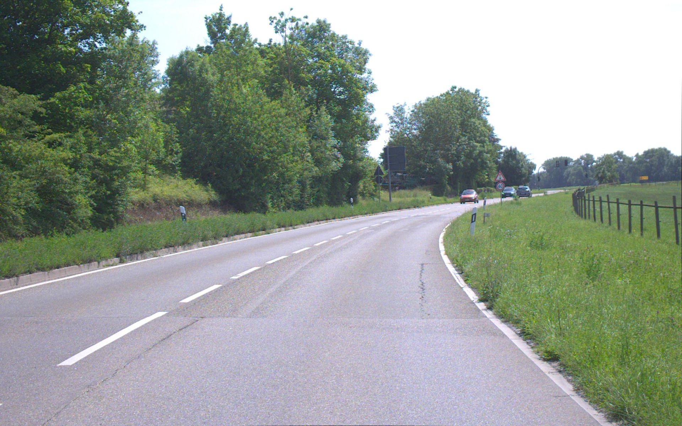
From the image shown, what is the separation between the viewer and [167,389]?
9.22 meters

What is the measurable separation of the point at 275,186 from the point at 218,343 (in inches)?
2121

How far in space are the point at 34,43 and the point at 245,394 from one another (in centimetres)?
3505

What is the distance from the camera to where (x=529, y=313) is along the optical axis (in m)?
13.3

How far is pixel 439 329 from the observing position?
13041mm

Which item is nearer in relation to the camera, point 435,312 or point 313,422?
point 313,422

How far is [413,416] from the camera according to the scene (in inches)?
320

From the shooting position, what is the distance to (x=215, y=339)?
12.1m

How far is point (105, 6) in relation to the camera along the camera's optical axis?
43.5 m

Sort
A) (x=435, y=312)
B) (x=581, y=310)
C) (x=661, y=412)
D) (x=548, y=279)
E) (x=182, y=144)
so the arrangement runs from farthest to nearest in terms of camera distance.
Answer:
(x=182, y=144), (x=548, y=279), (x=435, y=312), (x=581, y=310), (x=661, y=412)

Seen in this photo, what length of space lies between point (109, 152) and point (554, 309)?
27.7 m

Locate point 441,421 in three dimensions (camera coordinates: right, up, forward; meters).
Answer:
(0.67, -1.38, 7.91)

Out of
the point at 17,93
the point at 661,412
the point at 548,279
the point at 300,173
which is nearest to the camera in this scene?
the point at 661,412

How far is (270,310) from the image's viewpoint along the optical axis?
49.8 ft

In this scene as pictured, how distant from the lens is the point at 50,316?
46.6 feet

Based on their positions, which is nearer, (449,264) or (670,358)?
(670,358)

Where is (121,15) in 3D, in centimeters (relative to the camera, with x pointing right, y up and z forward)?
(-746, 661, 4182)

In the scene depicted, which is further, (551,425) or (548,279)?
(548,279)

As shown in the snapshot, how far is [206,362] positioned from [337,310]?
4549 millimetres

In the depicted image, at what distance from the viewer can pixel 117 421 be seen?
7.89 m

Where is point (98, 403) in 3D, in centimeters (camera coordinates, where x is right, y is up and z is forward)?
(-168, -136, 854)

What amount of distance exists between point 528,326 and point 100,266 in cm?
1272

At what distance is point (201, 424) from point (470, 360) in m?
3.59
